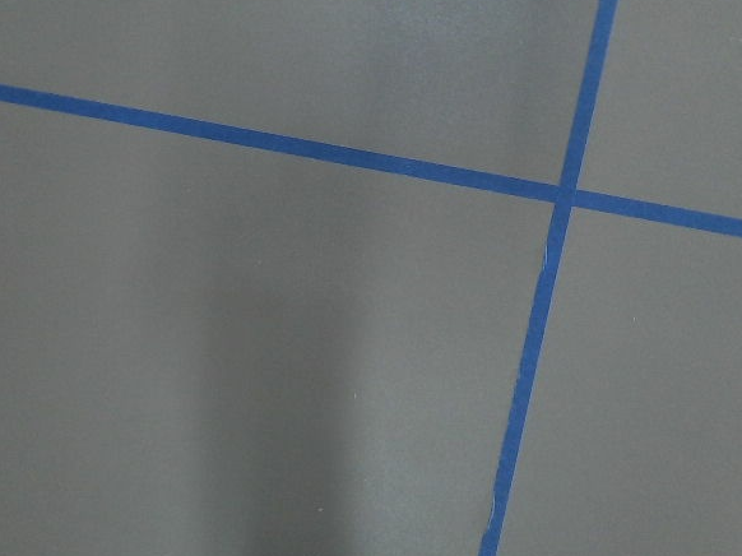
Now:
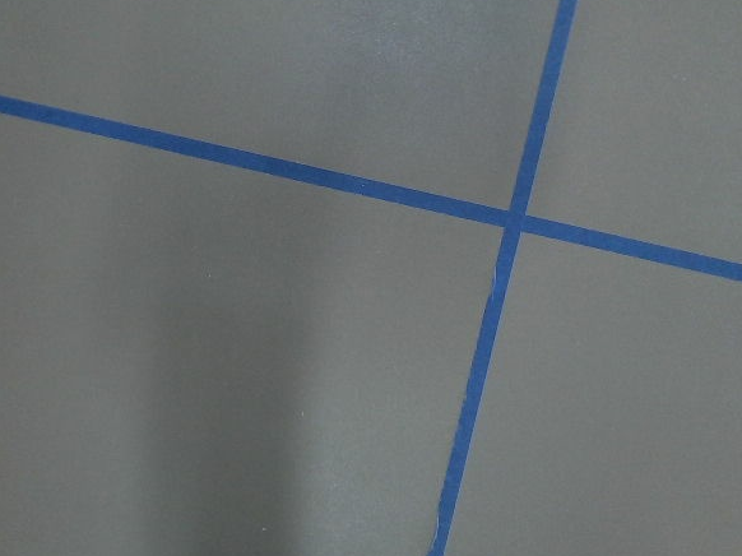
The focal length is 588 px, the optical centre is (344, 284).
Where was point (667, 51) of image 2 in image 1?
[723, 12]
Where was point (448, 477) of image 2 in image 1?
[502, 457]
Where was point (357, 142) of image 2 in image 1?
[401, 122]
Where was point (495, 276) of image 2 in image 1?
[546, 252]
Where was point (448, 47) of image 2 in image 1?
[491, 21]
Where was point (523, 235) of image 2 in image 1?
[574, 210]
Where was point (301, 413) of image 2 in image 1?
[353, 396]
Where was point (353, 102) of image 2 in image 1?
[396, 82]
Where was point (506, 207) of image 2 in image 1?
[556, 182]
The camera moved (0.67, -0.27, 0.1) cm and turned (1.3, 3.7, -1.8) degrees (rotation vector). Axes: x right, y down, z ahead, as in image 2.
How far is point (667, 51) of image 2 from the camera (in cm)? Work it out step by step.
Same point in image 1: (723, 12)
Lens distortion: small
With the camera's turn undone = (723, 12) rotated by (-1.3, -3.7, 1.8) degrees = (676, 49)
Parallax in x = 676 - 667 = 9 px, too small to triangulate
Depth by eye ~ 35.7 cm
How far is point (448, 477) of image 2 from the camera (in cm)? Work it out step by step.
Same point in image 1: (502, 457)
Lens distortion: small
With the camera's turn undone = (502, 457) rotated by (-1.3, -3.7, 1.8) degrees = (457, 473)
Parallax in x = 457 - 448 = 9 px, too small to triangulate
Depth by eye ~ 36.7 cm
